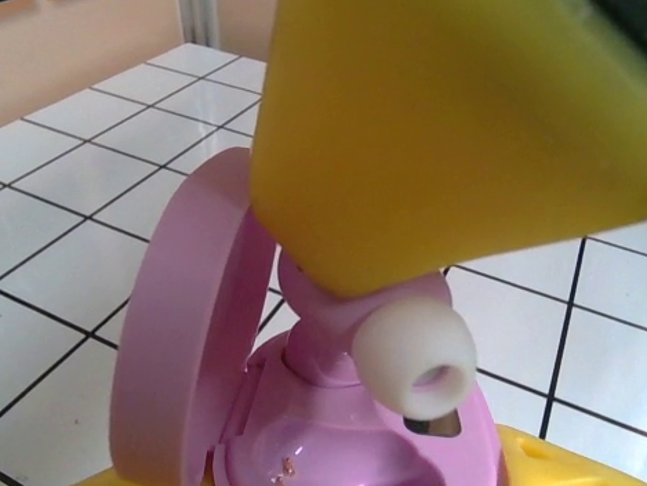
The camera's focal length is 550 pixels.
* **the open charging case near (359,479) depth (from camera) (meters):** 0.063
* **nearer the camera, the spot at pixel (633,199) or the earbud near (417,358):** spot at pixel (633,199)
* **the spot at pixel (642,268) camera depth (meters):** 0.460
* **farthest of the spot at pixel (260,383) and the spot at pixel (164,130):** spot at pixel (164,130)
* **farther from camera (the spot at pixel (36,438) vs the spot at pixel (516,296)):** spot at pixel (516,296)
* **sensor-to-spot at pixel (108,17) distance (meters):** 0.710
